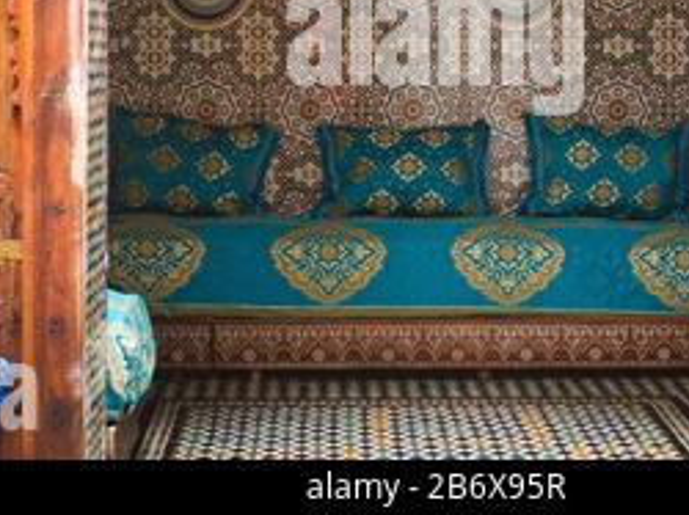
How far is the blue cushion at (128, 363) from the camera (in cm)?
506.1
